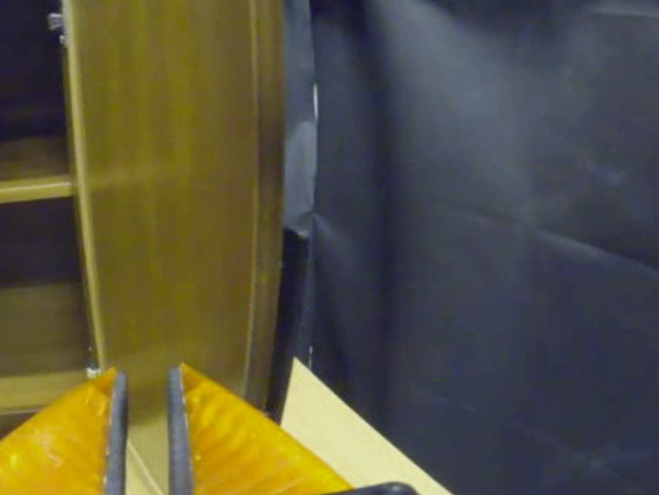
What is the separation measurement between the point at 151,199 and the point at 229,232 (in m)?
0.078

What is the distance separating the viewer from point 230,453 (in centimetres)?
10.1

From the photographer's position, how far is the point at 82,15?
0.812 feet

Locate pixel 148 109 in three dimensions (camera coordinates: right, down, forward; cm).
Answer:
(-7.6, -6.8, 18.8)

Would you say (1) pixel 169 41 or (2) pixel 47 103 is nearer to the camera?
(1) pixel 169 41

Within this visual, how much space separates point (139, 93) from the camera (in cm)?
19.3

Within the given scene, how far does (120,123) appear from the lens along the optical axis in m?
0.228

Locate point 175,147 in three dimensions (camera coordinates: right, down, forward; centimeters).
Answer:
(-5.8, -4.3, 17.1)

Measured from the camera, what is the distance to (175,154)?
0.173m

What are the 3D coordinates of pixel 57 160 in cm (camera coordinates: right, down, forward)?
(-26.8, -9.7, 41.3)

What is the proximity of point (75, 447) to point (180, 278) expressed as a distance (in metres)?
0.111

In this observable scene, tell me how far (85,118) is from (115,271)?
0.126 metres

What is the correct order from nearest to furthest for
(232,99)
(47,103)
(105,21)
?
(232,99), (105,21), (47,103)

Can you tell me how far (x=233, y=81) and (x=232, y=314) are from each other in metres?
0.087

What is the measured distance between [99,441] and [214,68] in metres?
0.124

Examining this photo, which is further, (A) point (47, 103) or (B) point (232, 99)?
(A) point (47, 103)

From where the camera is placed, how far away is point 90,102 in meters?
0.273

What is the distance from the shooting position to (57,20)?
283mm

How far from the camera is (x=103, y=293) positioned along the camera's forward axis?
0.340 meters

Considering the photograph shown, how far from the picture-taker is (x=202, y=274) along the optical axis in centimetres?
17.5

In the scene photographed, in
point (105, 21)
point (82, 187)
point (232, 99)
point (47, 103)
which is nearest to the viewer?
point (232, 99)

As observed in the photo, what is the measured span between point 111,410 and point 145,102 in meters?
0.147
